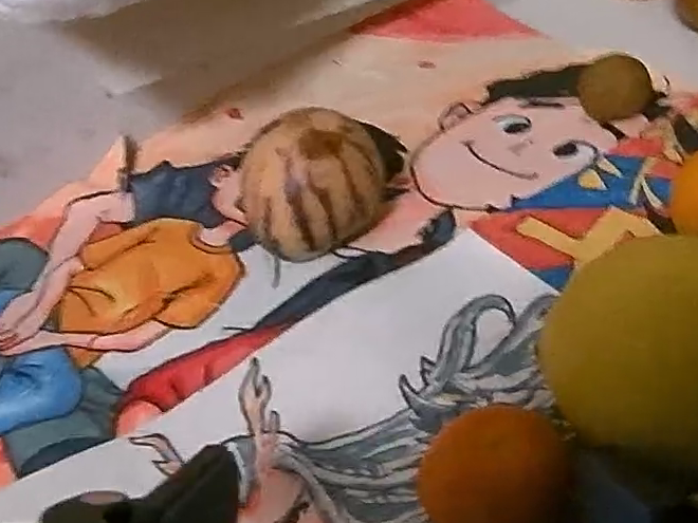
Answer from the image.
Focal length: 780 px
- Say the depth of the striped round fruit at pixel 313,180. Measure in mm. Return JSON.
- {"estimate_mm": 252}
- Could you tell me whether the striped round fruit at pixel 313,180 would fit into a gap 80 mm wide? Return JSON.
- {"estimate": true}
